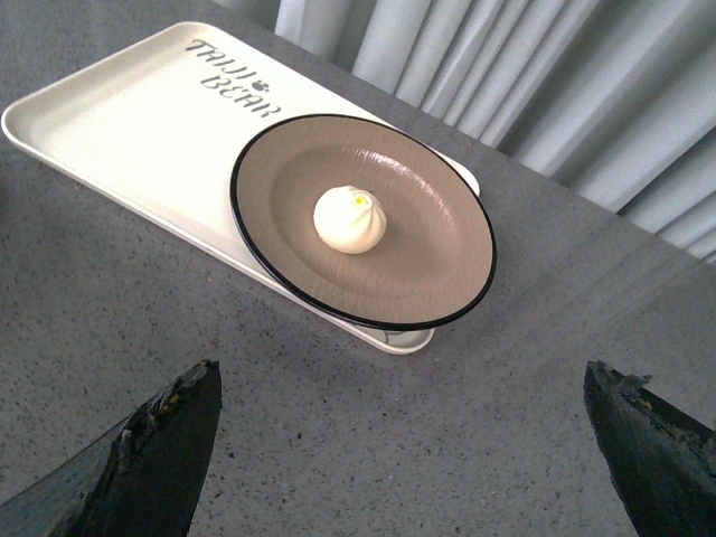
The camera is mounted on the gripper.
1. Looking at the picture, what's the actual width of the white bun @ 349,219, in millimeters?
57 millimeters, roughly.
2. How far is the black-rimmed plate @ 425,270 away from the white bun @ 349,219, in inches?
Looks like 3 inches.
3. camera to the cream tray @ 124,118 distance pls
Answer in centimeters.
About 40 centimeters from the camera.
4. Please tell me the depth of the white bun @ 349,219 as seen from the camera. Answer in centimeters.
Roughly 33 centimeters.
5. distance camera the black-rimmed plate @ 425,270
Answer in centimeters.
It's 36 centimeters away.
